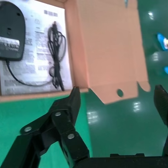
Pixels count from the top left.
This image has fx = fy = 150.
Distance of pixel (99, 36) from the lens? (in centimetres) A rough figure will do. I'd estimate 38cm.
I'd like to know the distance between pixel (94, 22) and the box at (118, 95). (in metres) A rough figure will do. Roughly 0.19m.
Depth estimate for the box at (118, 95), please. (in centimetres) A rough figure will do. I'd estimate 38cm.
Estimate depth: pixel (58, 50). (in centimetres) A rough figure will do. 39cm from the camera.
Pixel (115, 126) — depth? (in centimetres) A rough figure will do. 47cm.
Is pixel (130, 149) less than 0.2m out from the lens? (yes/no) No
